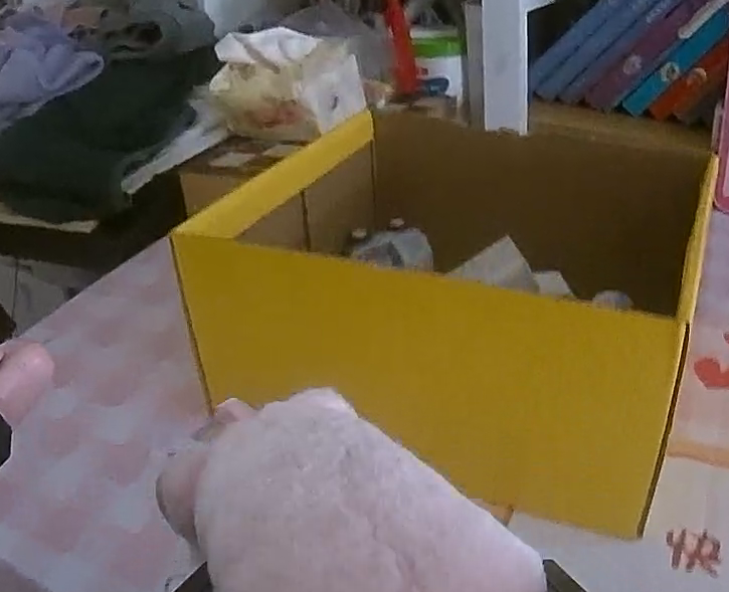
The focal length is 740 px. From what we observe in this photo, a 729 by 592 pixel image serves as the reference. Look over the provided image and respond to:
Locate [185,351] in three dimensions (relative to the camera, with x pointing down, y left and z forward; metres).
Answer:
(0.034, 0.116, 0.480)

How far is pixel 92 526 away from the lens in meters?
0.347

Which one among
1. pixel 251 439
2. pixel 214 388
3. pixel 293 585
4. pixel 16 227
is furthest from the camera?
pixel 16 227

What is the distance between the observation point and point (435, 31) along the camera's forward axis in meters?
0.814

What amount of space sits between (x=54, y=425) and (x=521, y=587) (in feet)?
1.232

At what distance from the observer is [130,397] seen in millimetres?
439

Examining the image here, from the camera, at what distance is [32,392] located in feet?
0.655

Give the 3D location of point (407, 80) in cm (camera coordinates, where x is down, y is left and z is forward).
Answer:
(-23.1, -4.5, 78.3)

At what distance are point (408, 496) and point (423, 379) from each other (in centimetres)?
20.1

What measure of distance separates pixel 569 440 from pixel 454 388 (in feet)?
0.177

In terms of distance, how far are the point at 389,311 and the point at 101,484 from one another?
185 millimetres

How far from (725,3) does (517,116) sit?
24.4cm

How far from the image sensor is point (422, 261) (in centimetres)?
50.1

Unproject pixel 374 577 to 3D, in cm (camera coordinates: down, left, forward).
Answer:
(4.3, -0.1, 11.0)

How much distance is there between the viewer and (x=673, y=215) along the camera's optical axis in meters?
0.442

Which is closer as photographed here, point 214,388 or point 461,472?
point 461,472

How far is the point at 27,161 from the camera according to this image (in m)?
0.676

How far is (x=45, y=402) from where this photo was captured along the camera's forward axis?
17.35 inches

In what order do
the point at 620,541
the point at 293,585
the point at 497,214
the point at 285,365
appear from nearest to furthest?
the point at 293,585, the point at 620,541, the point at 285,365, the point at 497,214

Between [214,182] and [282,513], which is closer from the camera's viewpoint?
[282,513]

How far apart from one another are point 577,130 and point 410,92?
0.602 feet

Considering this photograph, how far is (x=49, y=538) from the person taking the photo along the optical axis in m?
0.340

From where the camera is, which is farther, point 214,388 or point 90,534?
point 214,388
